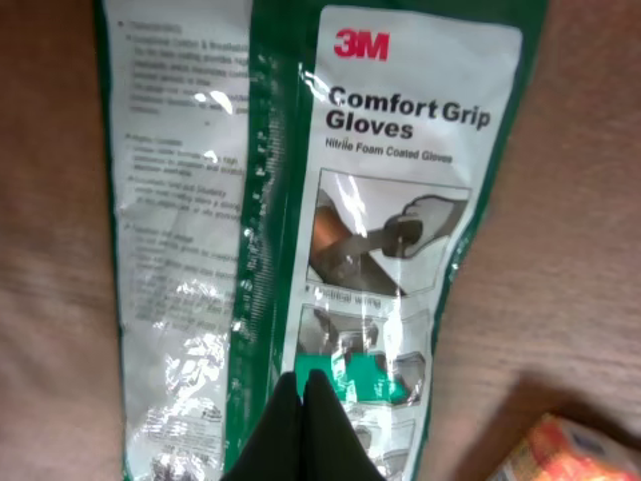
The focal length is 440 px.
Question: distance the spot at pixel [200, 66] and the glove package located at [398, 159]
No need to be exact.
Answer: About 8 cm, straight-line.

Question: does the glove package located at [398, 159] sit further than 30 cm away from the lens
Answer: no

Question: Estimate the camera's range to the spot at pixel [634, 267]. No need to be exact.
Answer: About 16 cm from the camera.

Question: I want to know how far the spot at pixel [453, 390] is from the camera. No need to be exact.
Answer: Approximately 18 cm.

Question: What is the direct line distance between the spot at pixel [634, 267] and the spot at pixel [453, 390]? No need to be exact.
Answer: The distance is about 8 cm.

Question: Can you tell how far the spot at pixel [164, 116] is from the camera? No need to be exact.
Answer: It's 16 cm away.

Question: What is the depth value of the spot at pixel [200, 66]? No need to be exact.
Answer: The camera is 15 cm from the spot at pixel [200, 66].

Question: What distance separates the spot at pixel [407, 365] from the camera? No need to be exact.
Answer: I'd estimate 17 cm.

